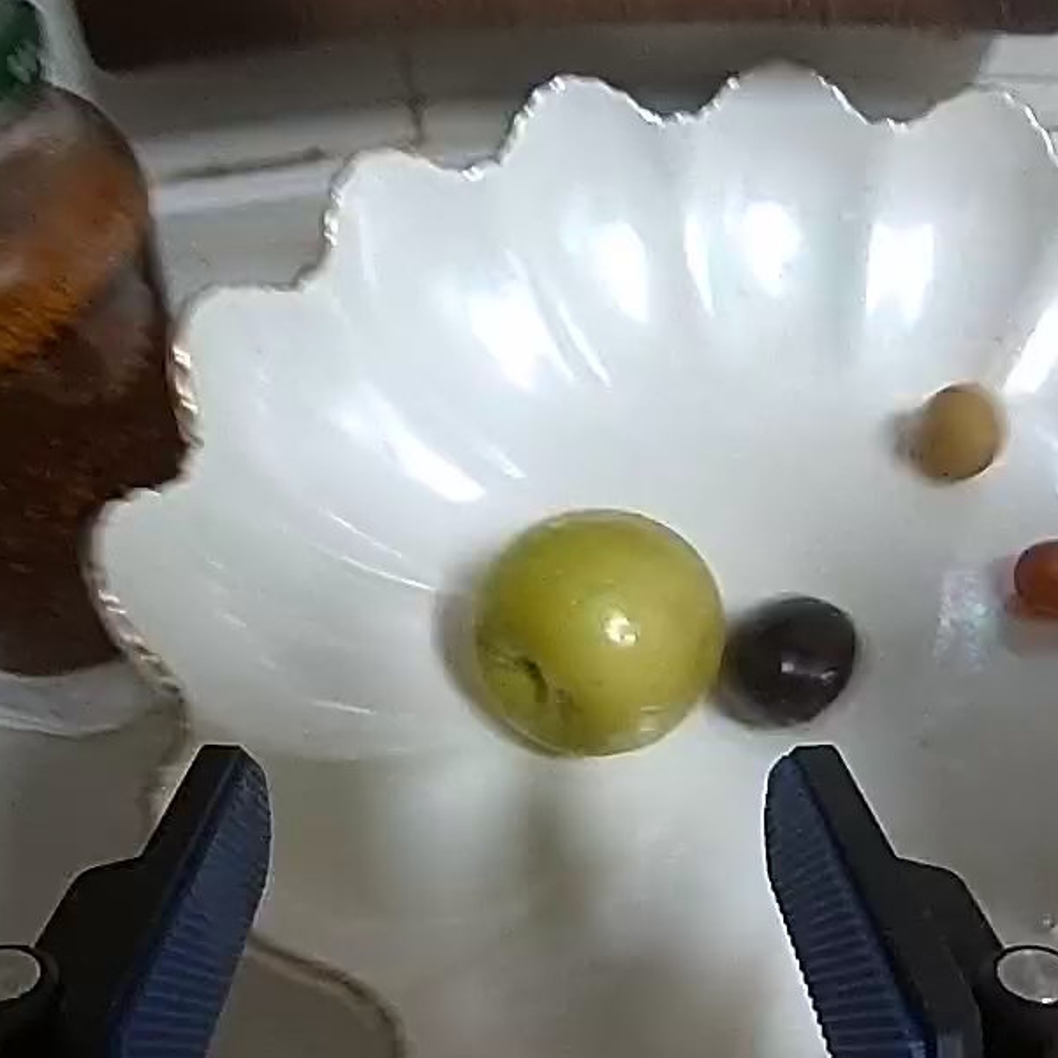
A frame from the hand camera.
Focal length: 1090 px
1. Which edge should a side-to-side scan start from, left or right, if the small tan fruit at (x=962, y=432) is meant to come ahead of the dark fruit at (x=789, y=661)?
right
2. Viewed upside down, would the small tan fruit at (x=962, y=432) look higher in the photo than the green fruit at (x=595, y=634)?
no
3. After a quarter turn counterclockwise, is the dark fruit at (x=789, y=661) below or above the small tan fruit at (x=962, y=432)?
below
